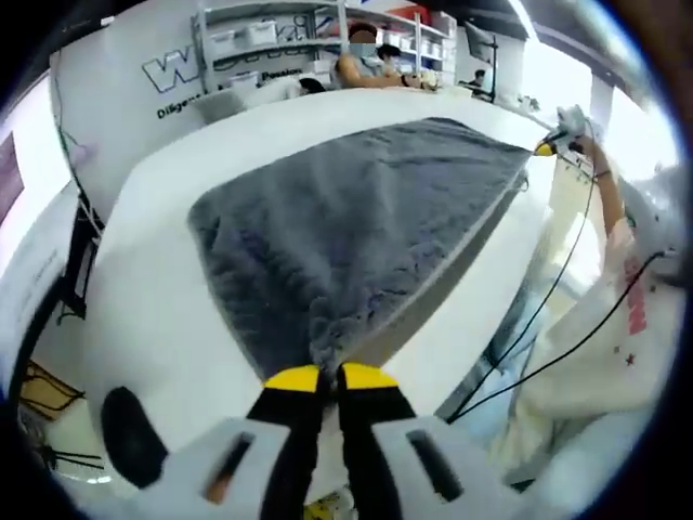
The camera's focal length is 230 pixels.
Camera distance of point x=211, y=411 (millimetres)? Approx. 119 millimetres
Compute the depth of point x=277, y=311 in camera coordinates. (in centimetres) Approx. 15.0 centimetres
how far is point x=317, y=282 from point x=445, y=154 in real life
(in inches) Approx. 12.3 inches
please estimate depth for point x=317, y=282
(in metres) Approx. 0.162 metres
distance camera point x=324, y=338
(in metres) Approx. 0.131 metres
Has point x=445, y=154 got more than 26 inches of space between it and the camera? No
